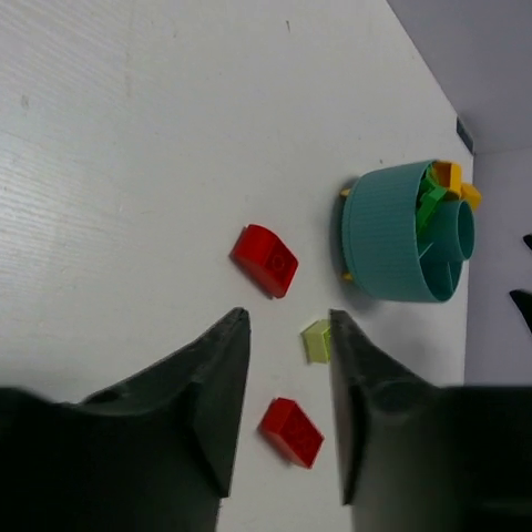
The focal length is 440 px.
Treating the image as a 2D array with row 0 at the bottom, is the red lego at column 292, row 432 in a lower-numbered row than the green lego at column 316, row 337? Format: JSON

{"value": "yes"}

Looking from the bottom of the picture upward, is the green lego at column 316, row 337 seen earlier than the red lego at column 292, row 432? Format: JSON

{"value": "no"}

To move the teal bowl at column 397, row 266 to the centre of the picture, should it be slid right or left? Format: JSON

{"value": "left"}

